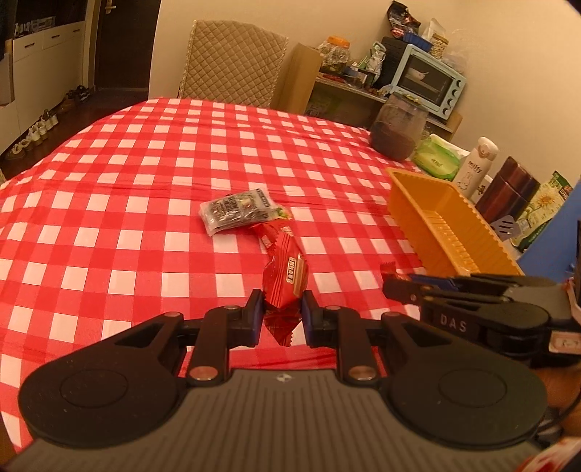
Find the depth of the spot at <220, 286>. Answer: 26.1 centimeters.
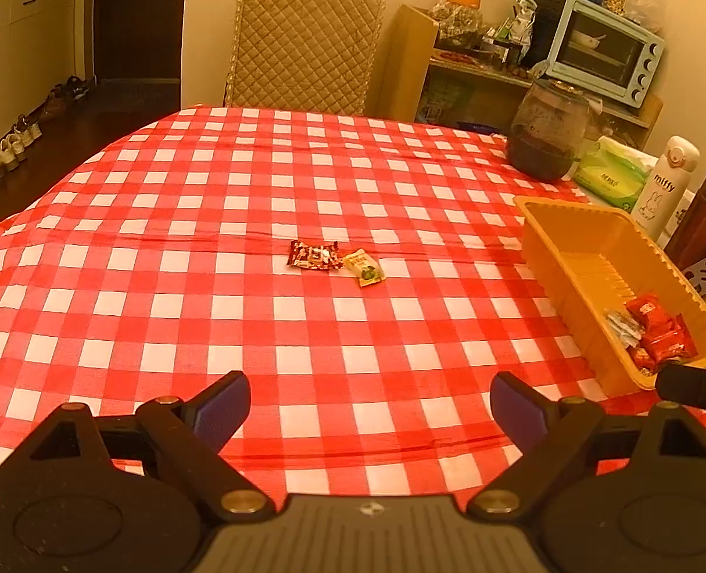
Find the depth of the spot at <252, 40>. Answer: 107.1 centimeters.
